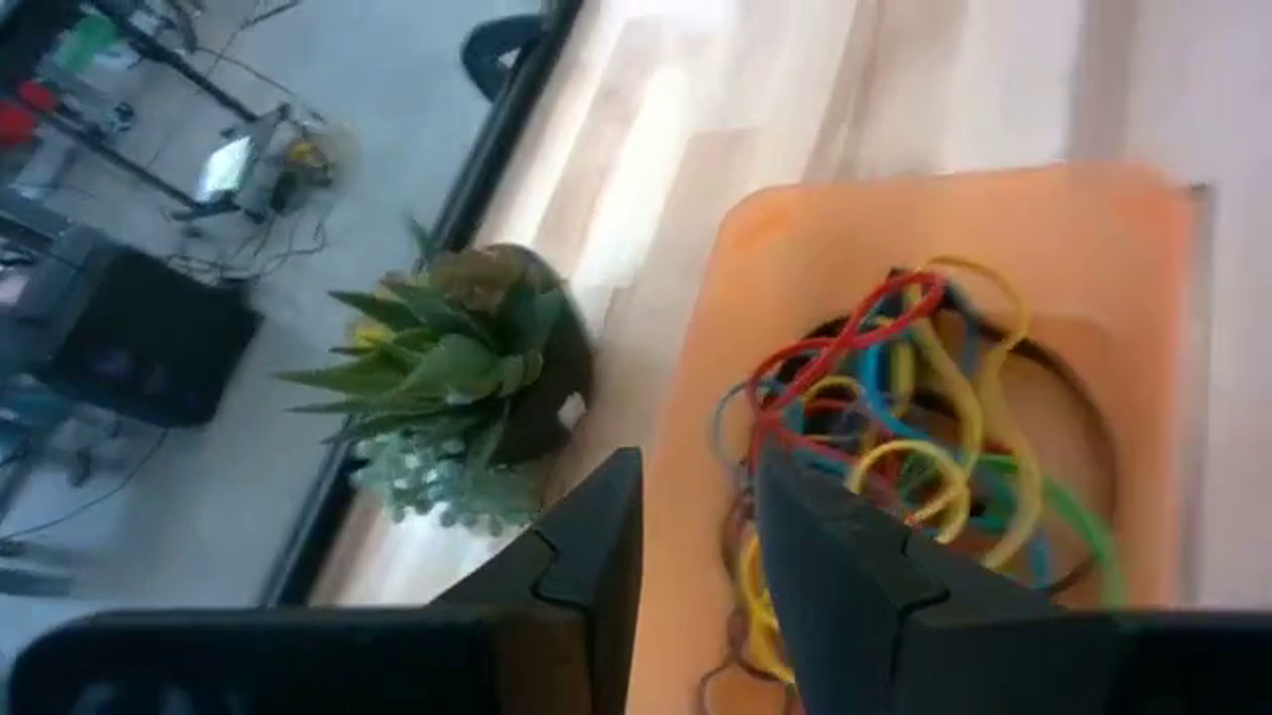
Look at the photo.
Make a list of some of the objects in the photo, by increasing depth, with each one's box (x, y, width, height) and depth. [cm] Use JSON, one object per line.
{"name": "yellow rubber band", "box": [849, 441, 121, 101], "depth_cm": 17.2}
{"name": "orange plastic tray", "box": [628, 167, 564, 548], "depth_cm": 18.1}
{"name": "red rubber band", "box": [745, 272, 201, 149], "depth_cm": 19.7}
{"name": "potted succulent plant", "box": [280, 244, 312, 288], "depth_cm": 22.0}

